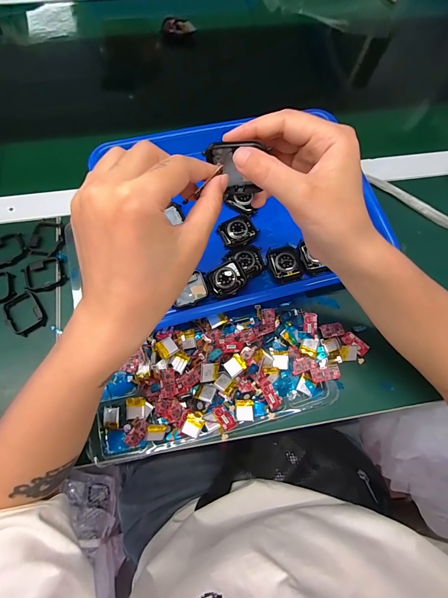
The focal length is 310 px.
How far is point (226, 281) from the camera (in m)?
0.342
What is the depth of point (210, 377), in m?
0.316
